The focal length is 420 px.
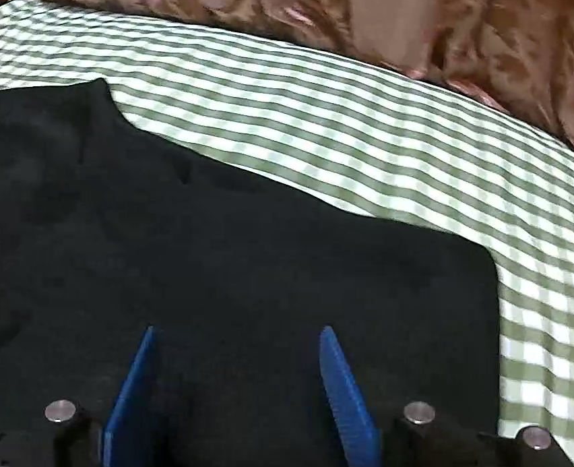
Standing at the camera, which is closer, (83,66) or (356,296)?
(356,296)

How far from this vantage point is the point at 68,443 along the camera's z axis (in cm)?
6.3

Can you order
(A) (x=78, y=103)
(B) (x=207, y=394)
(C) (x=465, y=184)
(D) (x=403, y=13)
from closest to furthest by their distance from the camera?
(B) (x=207, y=394)
(A) (x=78, y=103)
(C) (x=465, y=184)
(D) (x=403, y=13)

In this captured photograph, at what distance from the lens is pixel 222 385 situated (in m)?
0.16

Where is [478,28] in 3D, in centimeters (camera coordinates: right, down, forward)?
(22.4, -22.8, 39.2)

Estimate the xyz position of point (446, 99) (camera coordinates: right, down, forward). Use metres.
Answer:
(0.182, -0.148, 0.424)

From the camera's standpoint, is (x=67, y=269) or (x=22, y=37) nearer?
(x=67, y=269)

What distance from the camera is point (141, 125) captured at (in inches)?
12.49

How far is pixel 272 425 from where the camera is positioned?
0.490 feet

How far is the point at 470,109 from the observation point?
0.42m

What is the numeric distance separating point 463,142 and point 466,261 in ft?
0.70

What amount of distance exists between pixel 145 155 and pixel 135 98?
116 millimetres

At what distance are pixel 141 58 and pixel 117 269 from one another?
0.30 meters

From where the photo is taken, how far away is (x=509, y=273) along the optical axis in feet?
0.90

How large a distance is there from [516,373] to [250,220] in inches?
7.50

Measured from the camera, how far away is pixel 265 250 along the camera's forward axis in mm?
210

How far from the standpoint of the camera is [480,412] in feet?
0.50

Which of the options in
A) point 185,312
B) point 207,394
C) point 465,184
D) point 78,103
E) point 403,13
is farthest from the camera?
point 403,13

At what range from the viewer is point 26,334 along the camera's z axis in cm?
16.6

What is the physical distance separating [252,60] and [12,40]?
0.35 meters

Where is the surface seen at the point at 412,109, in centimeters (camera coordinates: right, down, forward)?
(13.0, -12.5, 39.6)

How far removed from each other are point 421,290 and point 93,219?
18.3 cm

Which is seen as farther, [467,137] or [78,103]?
[467,137]
